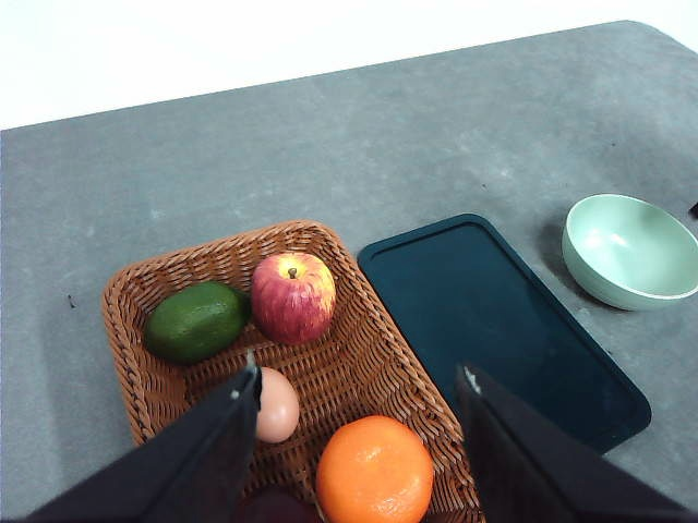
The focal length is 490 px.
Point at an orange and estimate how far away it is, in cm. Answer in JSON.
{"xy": [375, 469], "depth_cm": 31.6}
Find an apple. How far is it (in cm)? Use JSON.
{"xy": [292, 298], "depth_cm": 38.5}
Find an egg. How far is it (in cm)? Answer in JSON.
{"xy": [276, 402], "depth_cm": 36.0}
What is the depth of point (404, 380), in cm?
37.7
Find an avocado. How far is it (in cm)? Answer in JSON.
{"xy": [194, 320], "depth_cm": 38.3}
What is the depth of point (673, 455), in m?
0.416
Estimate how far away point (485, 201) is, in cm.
60.3
